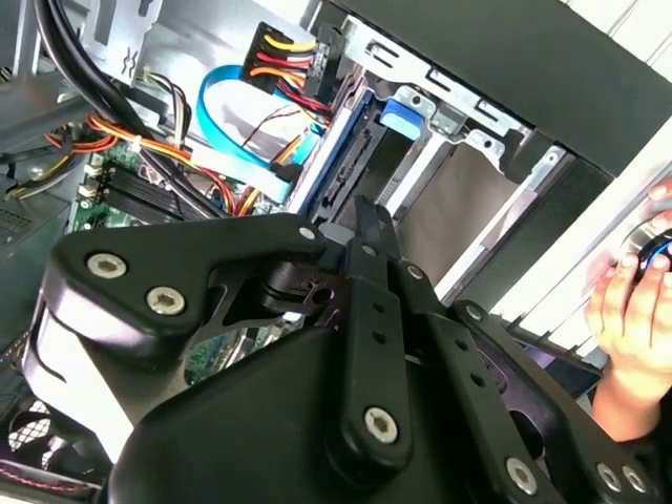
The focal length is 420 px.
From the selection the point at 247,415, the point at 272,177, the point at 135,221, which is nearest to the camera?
the point at 247,415

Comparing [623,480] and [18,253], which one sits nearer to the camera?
[623,480]

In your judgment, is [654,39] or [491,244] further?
[654,39]

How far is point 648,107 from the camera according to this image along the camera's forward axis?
149mm

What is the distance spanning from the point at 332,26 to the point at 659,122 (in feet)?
0.406

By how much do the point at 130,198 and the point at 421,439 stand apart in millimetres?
332

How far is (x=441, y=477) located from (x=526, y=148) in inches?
5.31

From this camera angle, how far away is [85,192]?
12.70 inches

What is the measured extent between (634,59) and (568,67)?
2.2cm

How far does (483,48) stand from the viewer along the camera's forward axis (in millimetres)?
141

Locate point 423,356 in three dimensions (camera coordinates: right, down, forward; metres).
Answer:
(0.021, 0.025, 0.099)

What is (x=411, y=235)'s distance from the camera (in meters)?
0.326

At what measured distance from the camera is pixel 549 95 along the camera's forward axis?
0.484 ft

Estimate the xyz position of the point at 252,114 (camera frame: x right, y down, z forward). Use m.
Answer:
(-0.065, -0.105, 0.324)

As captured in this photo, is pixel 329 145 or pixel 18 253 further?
pixel 18 253

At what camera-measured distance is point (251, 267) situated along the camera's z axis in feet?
0.328

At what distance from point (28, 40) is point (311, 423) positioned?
236 millimetres

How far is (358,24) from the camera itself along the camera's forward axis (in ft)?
0.465

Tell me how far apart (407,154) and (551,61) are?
0.063 meters

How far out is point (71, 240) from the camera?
72 mm

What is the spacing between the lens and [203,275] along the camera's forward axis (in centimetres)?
8.1

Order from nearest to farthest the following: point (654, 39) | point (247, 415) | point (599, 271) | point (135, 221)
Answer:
1. point (247, 415)
2. point (654, 39)
3. point (135, 221)
4. point (599, 271)

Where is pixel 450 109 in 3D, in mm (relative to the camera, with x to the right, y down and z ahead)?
(47, -57, 167)
